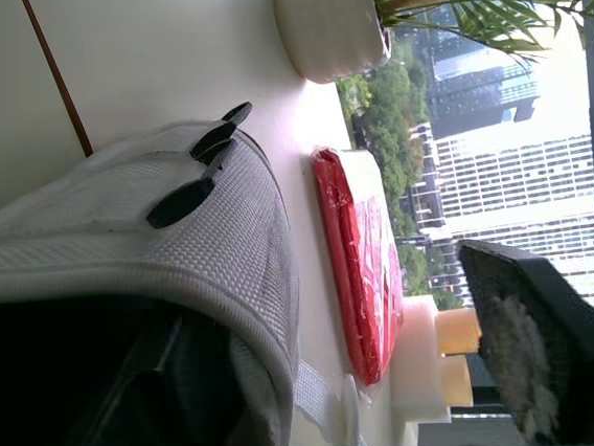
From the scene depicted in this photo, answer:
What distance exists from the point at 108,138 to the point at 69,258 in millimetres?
91

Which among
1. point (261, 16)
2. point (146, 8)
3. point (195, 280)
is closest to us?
point (195, 280)

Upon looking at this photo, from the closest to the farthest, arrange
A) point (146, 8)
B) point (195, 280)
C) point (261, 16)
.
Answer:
point (195, 280), point (146, 8), point (261, 16)

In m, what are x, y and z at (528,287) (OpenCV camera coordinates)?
(0.041, 0.011, 0.071)

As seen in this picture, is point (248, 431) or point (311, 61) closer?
point (248, 431)

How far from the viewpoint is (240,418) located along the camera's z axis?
7.9 centimetres

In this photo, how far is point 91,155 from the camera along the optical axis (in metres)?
0.138

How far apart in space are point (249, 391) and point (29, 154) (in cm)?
9.4

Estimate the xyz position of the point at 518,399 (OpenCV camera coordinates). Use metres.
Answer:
(0.042, 0.034, 0.076)

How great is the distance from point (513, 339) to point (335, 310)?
12.07 inches

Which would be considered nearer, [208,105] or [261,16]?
[208,105]

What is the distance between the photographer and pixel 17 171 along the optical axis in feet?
0.364

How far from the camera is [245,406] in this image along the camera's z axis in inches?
3.05

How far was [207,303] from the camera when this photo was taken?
0.065m

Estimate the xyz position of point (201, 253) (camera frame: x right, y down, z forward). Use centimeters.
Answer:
(-1.6, 0.5, 7.0)

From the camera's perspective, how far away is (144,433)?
0.210 feet

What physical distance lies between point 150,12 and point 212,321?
165mm

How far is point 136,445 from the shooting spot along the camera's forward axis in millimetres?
63

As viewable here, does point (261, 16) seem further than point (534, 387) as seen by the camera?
Yes

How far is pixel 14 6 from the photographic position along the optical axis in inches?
4.63

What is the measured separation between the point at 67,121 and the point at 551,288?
14.0cm

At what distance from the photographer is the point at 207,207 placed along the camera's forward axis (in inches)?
3.21
